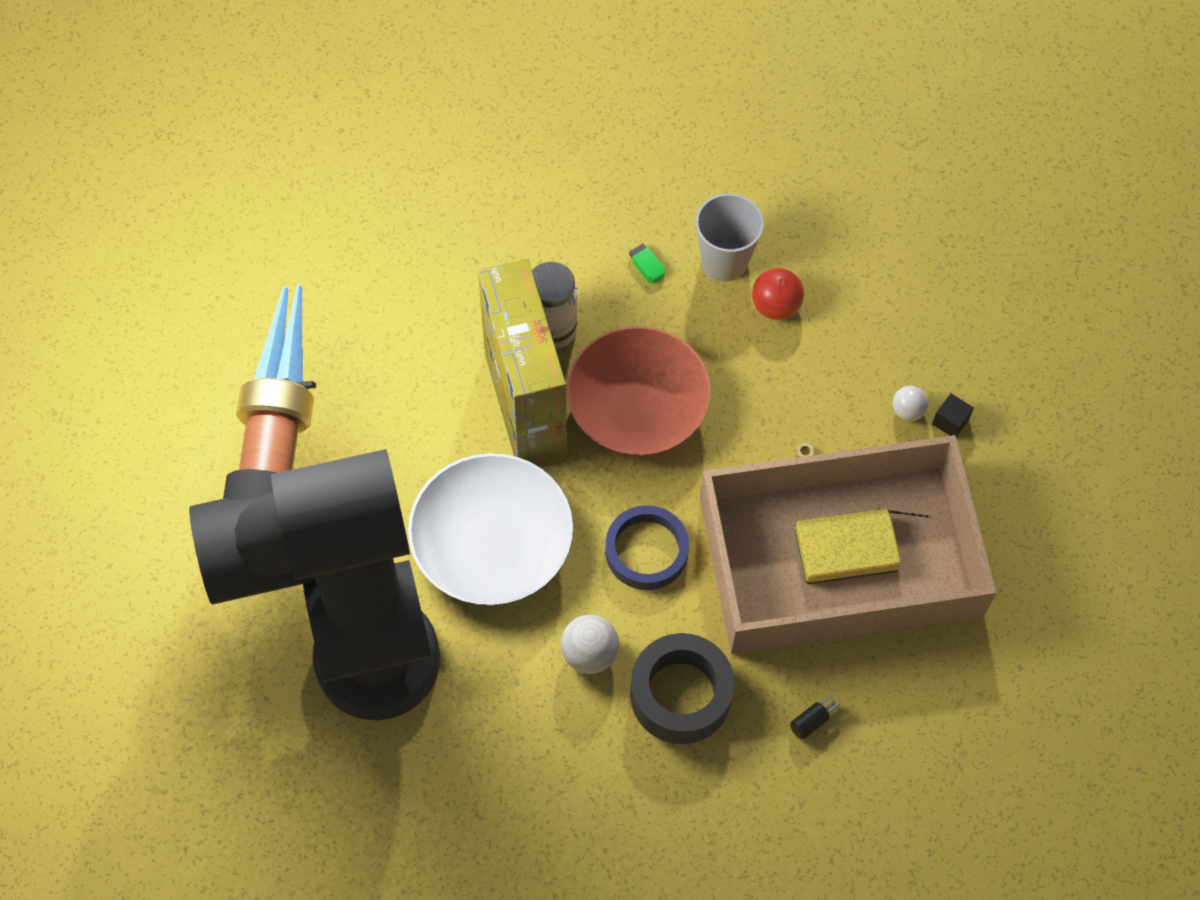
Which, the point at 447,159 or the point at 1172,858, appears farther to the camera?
the point at 447,159

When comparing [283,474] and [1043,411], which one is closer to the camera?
[283,474]

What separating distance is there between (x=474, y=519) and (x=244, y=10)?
2.660 feet

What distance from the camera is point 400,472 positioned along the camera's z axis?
2450 mm

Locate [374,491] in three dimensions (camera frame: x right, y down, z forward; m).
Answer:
(-0.221, 0.041, 2.010)

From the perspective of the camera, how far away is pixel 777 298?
8.189 ft

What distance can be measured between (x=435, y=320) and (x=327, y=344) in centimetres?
13.6

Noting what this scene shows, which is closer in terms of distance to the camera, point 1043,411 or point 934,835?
point 934,835

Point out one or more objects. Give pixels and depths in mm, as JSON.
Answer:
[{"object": "block", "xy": [952, 415], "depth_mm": 2453}, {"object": "plug", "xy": [647, 263], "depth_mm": 2558}]

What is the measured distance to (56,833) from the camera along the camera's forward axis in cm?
225.8

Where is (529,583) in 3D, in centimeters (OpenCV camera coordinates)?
(-8.2, 15.5, 236.9)

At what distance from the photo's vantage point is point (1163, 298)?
8.412 ft

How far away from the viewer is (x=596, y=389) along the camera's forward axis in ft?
8.17

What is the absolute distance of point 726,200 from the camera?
2519mm

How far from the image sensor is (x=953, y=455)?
2.38 m

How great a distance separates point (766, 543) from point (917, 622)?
7.82 inches

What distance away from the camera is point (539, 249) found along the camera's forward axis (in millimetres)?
2585

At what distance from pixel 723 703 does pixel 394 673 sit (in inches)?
14.50
